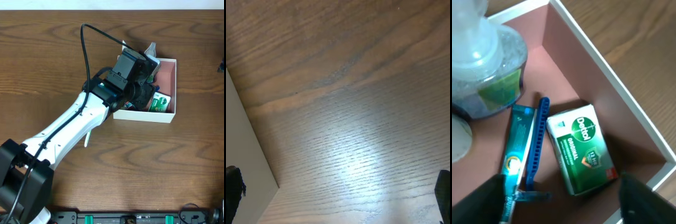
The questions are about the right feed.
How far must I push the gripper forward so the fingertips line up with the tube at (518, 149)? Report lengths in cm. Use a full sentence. For the fingertips to be even with the tube at (518, 149), the arm must advance 10.6 centimetres.
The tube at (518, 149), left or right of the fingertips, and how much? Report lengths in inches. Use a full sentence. The left-right offset of the tube at (518, 149) with respect to the end effector is 1.7 inches to the left.
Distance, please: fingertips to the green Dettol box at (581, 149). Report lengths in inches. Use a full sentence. Measured at the fingertips, my distance to the green Dettol box at (581, 149) is 4.9 inches.
